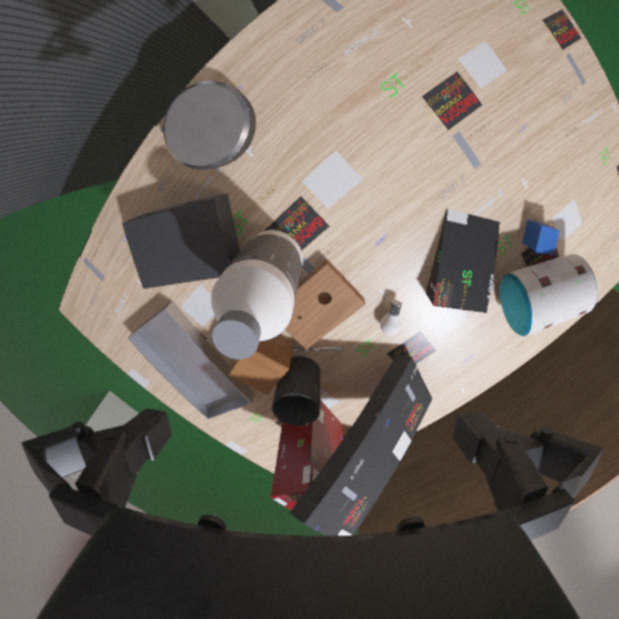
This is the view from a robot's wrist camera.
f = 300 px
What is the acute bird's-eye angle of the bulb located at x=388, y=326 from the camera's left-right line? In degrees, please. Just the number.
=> 83
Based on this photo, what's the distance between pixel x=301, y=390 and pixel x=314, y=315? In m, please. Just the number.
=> 0.08
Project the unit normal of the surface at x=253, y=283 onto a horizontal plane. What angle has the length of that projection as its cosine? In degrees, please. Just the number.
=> 32
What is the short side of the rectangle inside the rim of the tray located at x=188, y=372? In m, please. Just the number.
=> 0.09
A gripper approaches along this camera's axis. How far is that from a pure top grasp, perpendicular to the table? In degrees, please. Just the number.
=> 29
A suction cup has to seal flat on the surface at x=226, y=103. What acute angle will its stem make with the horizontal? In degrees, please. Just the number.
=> 90
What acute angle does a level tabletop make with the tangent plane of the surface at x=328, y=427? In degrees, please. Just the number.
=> 90
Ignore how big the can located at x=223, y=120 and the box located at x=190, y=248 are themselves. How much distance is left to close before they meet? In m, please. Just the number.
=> 0.03
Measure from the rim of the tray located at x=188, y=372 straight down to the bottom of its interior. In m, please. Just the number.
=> 0.02
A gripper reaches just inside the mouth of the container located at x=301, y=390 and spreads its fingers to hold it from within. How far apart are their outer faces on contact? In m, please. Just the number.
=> 0.05
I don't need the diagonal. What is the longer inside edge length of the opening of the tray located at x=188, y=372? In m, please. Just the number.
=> 0.17
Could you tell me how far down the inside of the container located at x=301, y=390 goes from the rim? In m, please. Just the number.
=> 0.06
